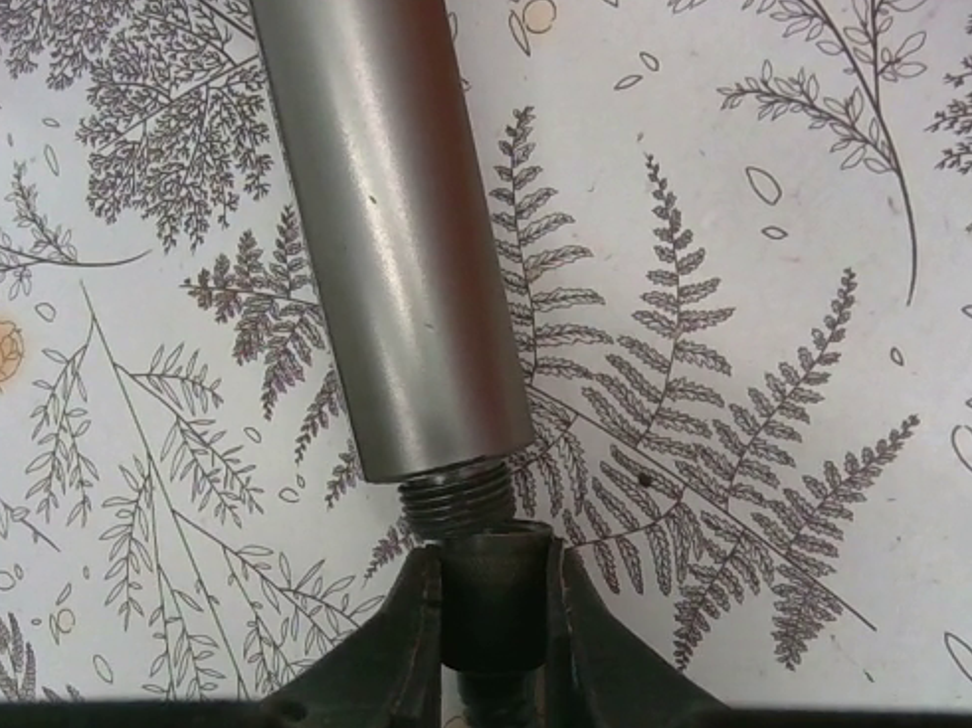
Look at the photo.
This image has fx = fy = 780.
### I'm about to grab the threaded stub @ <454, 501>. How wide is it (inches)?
Around 0.4 in.

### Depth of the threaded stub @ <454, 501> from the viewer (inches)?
Around 5.3 in.

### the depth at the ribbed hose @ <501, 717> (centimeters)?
Around 13.4 cm.

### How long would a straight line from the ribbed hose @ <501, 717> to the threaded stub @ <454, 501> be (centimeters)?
Around 3.8 cm.

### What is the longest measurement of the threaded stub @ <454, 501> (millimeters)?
Around 19 mm.

